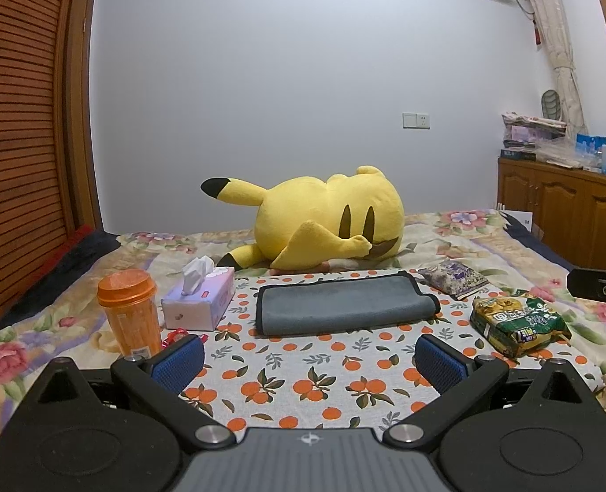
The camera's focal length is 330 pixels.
far object the orange-print cloth at (x=308, y=380) vs the grey towel at (x=343, y=307):
grey towel
far object the tissue box at (x=201, y=301) vs the green noodle packet at (x=517, y=324):
tissue box
far object the orange cup at (x=130, y=313) vs the purple snack bag at (x=454, y=278):
purple snack bag
far object the spot at (x=55, y=257) vs the spot at (x=107, y=22):
spot at (x=107, y=22)
